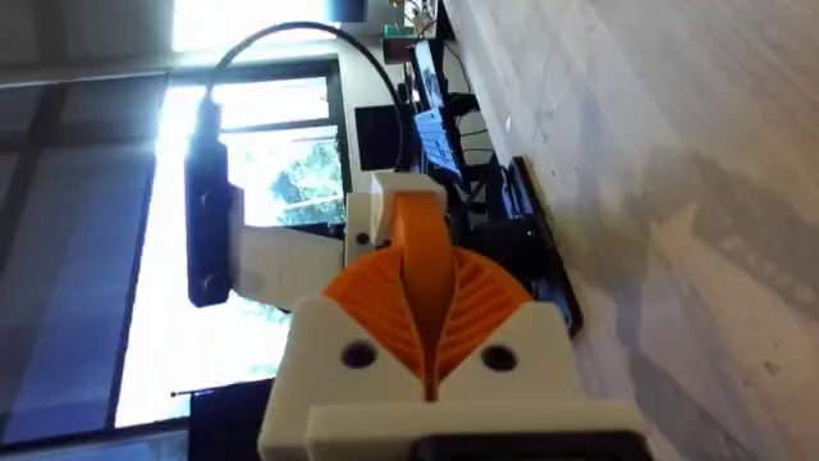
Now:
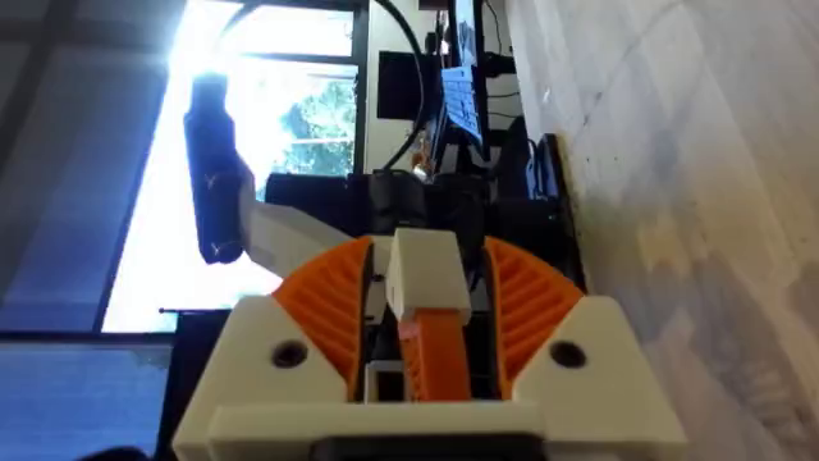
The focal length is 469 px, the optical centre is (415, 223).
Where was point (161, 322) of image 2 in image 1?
[175, 406]
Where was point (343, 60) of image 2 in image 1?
[322, 122]
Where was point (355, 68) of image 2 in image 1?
[334, 128]
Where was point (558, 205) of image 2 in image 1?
[535, 221]
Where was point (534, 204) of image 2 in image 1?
[513, 223]
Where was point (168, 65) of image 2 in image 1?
[154, 152]
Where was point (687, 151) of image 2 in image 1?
[632, 149]
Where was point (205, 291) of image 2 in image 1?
[213, 367]
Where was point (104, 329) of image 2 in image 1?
[117, 424]
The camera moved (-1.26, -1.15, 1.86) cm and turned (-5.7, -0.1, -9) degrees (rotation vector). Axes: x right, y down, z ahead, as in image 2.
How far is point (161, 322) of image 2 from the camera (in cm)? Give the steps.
Match in image 1: (175, 406)
Lens distortion: small
With the camera's turn undone = (175, 406) rotated by (5.7, 0.1, 9) degrees = (162, 316)
Shift in y = 316 - 322 = -6 px, too small to triangulate
Depth by eye ~ 172.4 cm
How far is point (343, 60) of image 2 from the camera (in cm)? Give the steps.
Match in image 1: (322, 122)
Lens distortion: small
With the camera's turn undone = (322, 122) rotated by (5.7, 0.1, 9) degrees = (341, 58)
Shift in x = 341 - 343 = -2 px, too small to triangulate
Depth by eye ~ 226.0 cm
